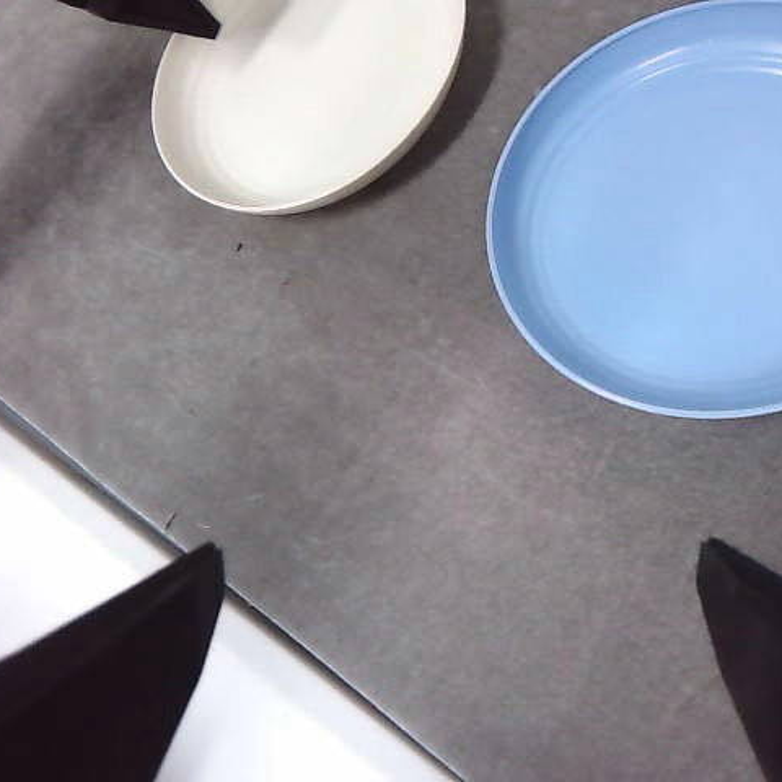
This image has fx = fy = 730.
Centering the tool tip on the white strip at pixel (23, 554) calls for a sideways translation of 9.5 inches left.
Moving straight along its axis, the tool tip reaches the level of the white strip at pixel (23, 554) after 9.6 inches.
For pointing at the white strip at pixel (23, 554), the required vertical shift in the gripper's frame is down.
